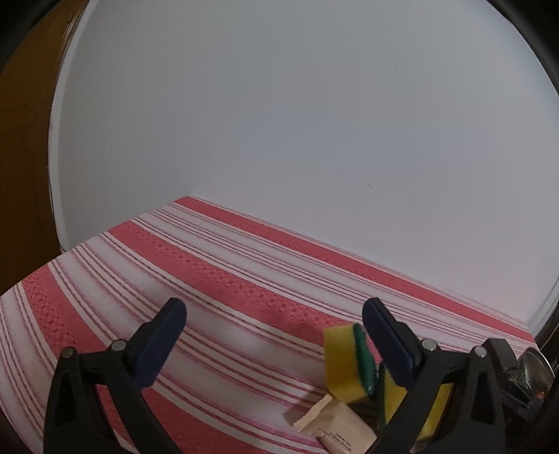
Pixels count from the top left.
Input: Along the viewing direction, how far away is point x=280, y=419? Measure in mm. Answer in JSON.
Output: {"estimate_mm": 126}
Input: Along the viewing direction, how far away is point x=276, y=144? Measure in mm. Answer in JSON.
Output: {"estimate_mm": 376}
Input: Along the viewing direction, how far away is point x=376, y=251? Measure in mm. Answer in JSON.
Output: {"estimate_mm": 402}
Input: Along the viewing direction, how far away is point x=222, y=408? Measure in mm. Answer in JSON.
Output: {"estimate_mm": 125}
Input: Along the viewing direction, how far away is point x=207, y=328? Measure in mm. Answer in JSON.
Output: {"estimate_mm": 193}
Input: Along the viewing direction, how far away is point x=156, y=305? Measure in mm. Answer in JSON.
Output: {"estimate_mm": 196}
